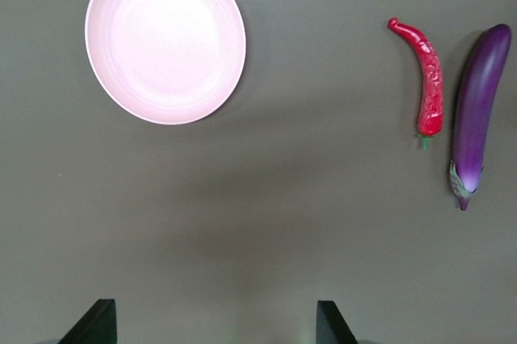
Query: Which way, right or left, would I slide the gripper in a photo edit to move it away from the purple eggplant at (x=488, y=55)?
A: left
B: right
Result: A
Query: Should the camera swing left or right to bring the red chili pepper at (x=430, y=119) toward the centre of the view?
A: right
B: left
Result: A
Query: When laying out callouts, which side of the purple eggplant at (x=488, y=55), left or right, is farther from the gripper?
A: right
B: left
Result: A
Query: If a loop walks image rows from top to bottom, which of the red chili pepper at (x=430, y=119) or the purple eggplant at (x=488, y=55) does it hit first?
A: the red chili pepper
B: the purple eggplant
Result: B
